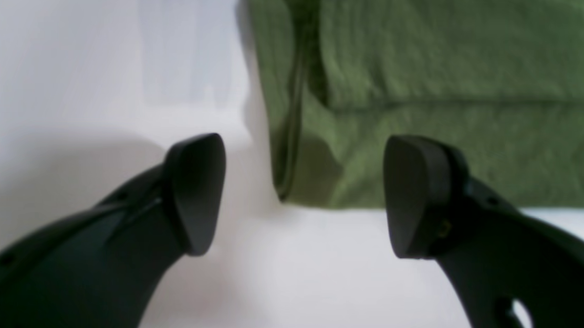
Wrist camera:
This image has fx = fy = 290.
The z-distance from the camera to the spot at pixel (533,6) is 16.5 cm.
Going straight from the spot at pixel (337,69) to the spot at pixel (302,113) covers 3.2 cm.
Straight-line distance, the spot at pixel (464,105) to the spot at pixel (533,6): 8.1 cm.
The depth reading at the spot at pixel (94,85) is 15.8 cm.
